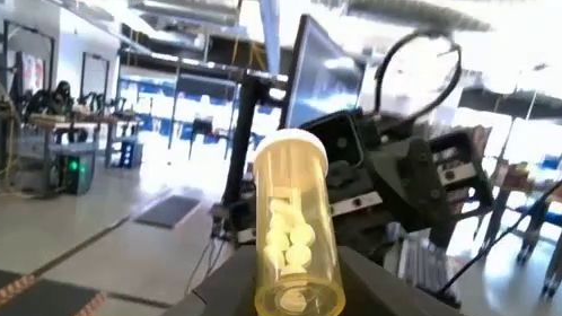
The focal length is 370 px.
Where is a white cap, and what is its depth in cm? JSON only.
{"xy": [290, 132], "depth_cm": 12.1}
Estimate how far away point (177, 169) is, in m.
5.66
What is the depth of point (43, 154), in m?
4.20
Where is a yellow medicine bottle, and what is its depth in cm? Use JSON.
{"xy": [299, 291], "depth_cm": 9.0}
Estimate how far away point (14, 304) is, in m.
2.14
